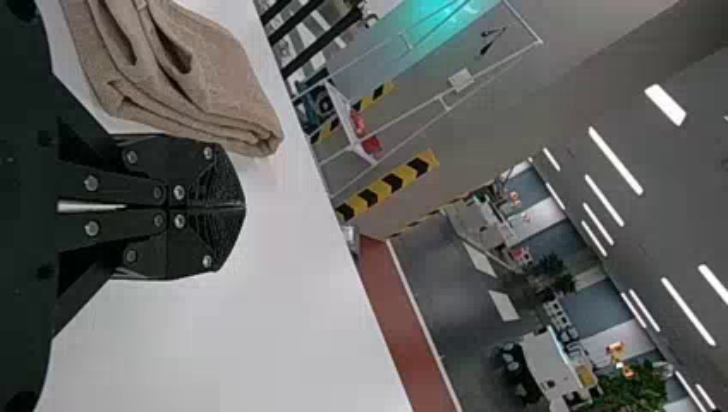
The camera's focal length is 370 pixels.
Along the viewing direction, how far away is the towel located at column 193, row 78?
Seen from the camera, the towel located at column 193, row 78 lies at a depth of 32.7 cm.

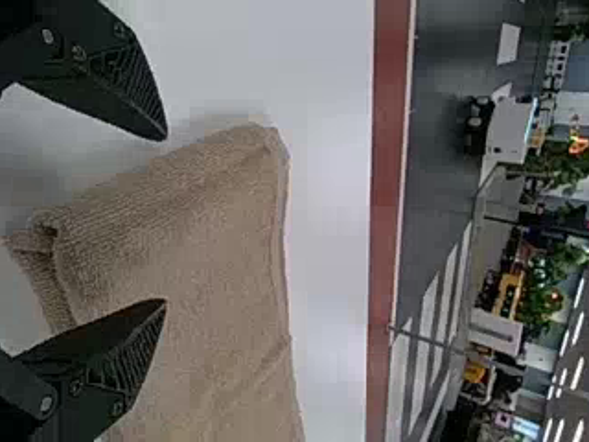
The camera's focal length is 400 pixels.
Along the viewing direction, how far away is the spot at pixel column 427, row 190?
Seen from the camera, the spot at pixel column 427, row 190 lies at a depth of 384.8 cm.

